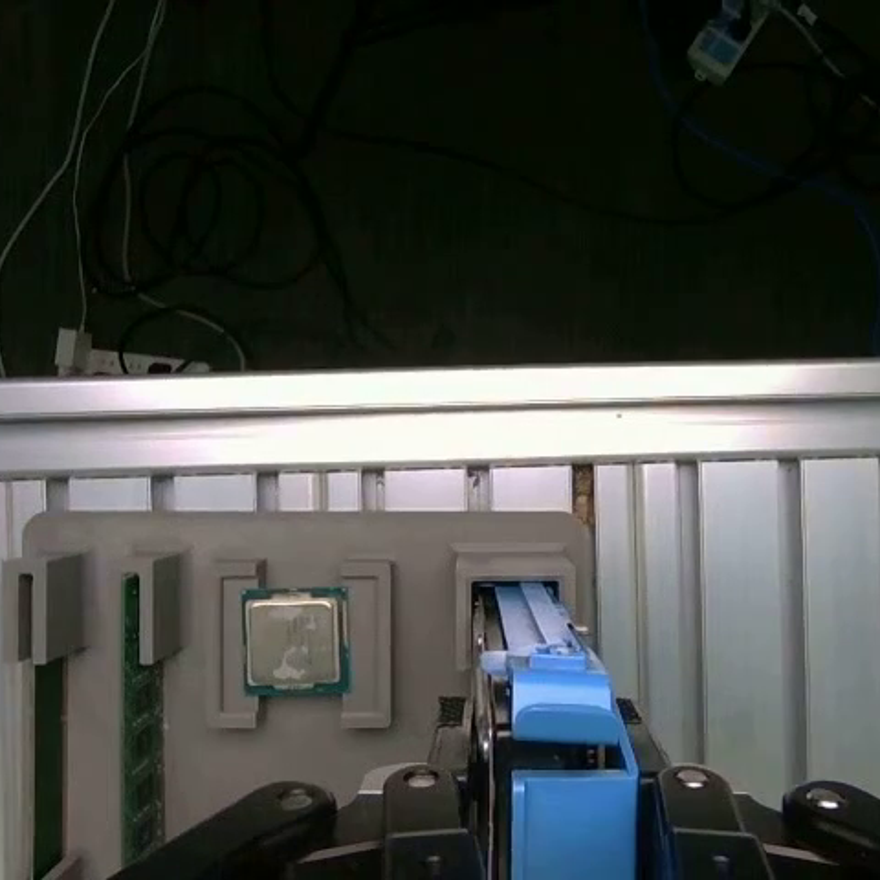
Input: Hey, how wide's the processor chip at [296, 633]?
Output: 3.5 cm
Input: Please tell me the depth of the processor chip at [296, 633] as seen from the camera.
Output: 25.3 cm
